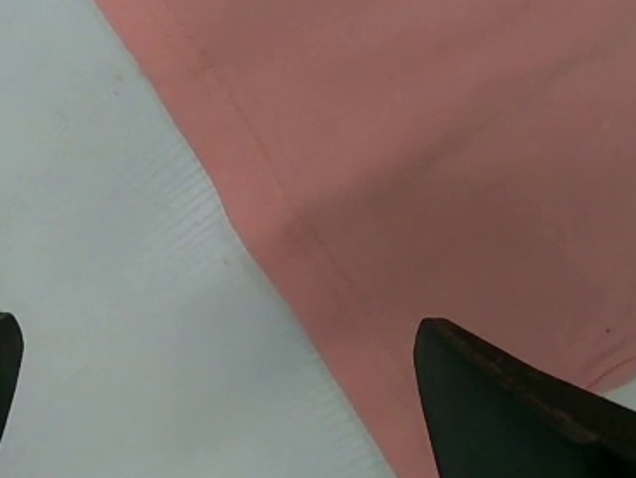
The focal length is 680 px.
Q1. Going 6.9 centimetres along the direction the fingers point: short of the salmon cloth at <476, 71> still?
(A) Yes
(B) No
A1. (A)

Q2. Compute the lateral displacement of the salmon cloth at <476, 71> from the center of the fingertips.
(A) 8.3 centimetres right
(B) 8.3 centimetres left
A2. (A)

